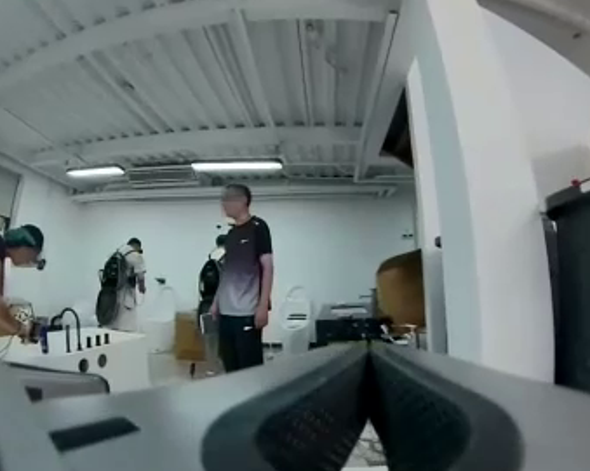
From this vantage point, how far off is point (284, 0)? Roughly is fine.
about 1.3 m
From this vantage point, how far off is point (347, 245)? Roughly is fine.
about 4.1 m
From this vantage point, how far off is point (154, 338)? Roughly is fine.
about 3.6 m
From this vantage point, how far off is point (204, 172)? Roughly is fine.
about 4.2 m
From this vantage point, how far off is point (411, 185)? Roughly is fine.
about 3.9 m
From this vantage point, how far off is point (399, 278)? Roughly is fine.
about 1.7 m
What's the camera's distance to point (326, 237)? Roughly is fine.
about 4.2 m
